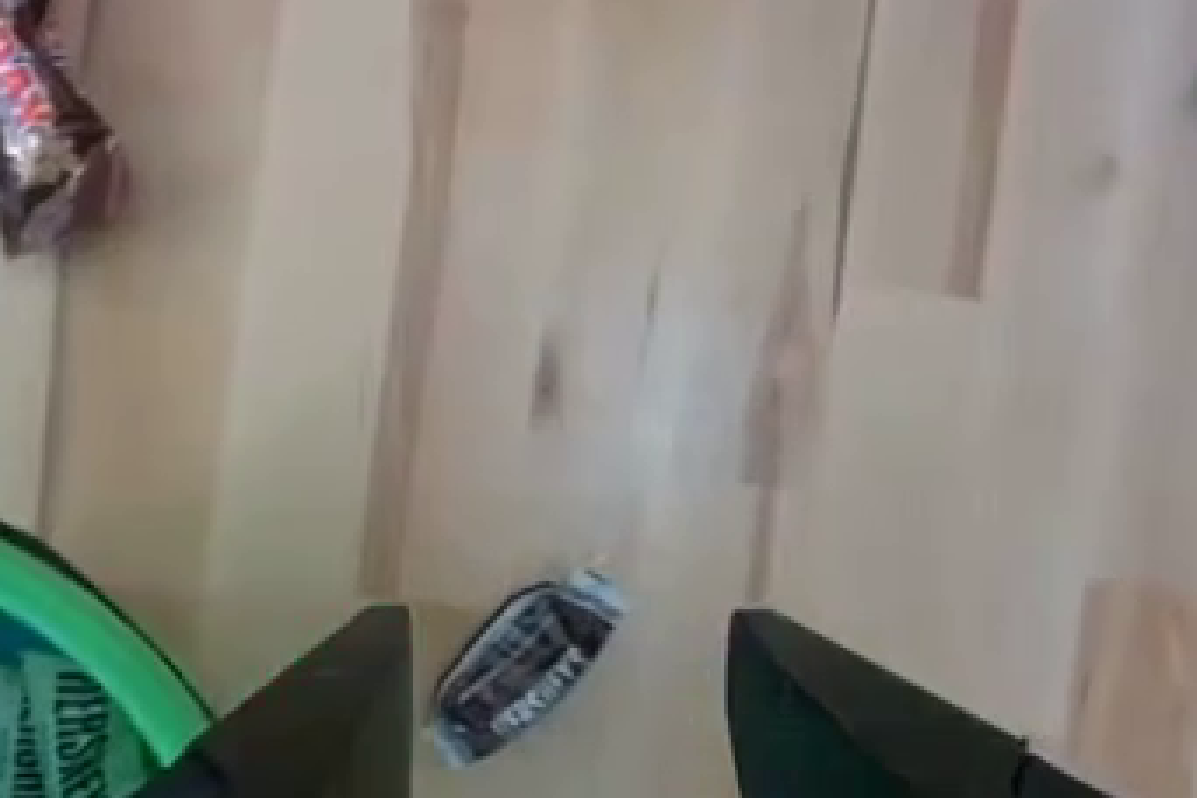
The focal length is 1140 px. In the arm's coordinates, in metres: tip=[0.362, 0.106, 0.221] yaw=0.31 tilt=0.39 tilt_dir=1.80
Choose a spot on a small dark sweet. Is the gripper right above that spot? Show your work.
Small dark sweet: pixel (54, 148)
Going straight down, the gripper lands at: (485, 558)
Offset right in the image ≈ -0.115 m
Offset up in the image ≈ 0.112 m
Image right, in the arm's axes = (cos(yaw), sin(yaw)) = (cos(0.31), sin(0.31)) = (0.952, 0.305)
Image up, in the arm's axes = (-sin(yaw), cos(yaw)) = (-0.305, 0.952)
Move = offset right × image right + offset up × image up = -0.115 × (0.952, 0.305) + 0.112 × (-0.305, 0.952) = (-0.144, 0.072) m
Goal = tip + move = (0.362, 0.106) + (-0.144, 0.072) = (0.218, 0.178) m
Distance to move = √((-0.144)² + 0.072²) = 0.161 m
Lined up (within 0.02 m)? 0.161 ≥ 0.02, so no
